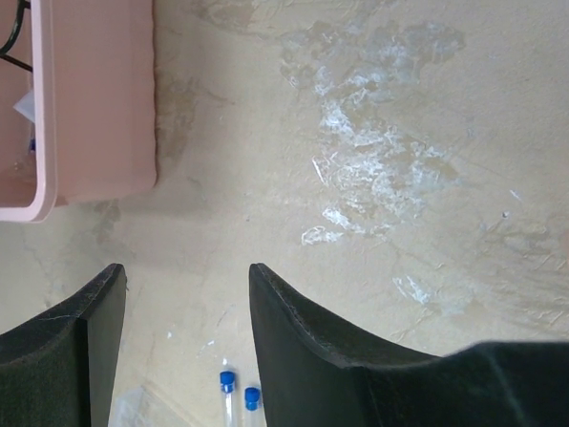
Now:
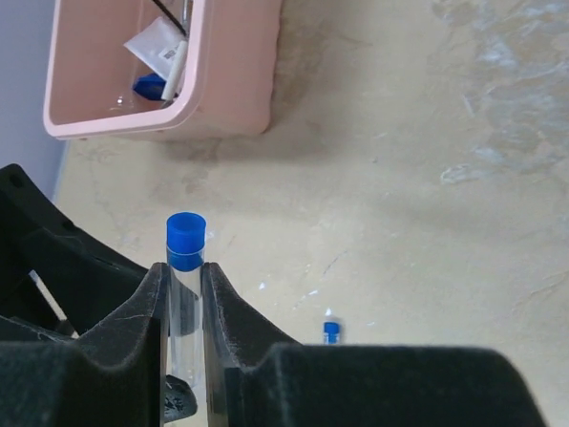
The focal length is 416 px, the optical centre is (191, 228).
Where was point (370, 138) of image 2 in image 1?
[242, 196]
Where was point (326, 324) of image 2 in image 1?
[223, 373]
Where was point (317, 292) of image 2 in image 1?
[214, 342]
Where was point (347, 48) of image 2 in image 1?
[214, 105]
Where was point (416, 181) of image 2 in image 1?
[282, 240]
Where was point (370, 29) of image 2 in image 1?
[232, 87]
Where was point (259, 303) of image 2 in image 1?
[169, 350]
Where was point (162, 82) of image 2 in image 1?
hidden
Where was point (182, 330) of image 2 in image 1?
out of view
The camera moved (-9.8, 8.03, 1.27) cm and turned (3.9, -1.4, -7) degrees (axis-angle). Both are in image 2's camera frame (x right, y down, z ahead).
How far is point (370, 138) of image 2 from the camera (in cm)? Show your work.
In image 1: (242, 196)
Lens distortion: small
Corrected for the turn = (242, 196) rotated by (-3.9, 1.4, 7) degrees = (254, 231)
Disparity in x = 254 - 370 = -116 px
Pixels from centre = 254 - 191 = 63 px
Depth = (focal length × move right - pixels from centre × move ahead) / disparity = (416 × (-9.8) - 63 × 1.27) / (-116) = (-4076.8 - 80.01) / (-116) = -4156.81 / (-116) = 35.8 cm
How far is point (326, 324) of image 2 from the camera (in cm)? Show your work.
In image 1: (223, 373)
Lens distortion: small
Corrected for the turn = (223, 373) rotated by (-3.9, 1.4, 7) degrees = (214, 409)
Disparity in x = 214 - 326 = -112 px
Pixels from centre = 214 - 191 = 23 px
Depth = (focal length × move right - pixels from centre × move ahead) / disparity = (416 × (-9.8) - 23 × 1.27) / (-112) = (-4076.8 - 29.21) / (-112) = -4106.01 / (-112) = 36.7 cm
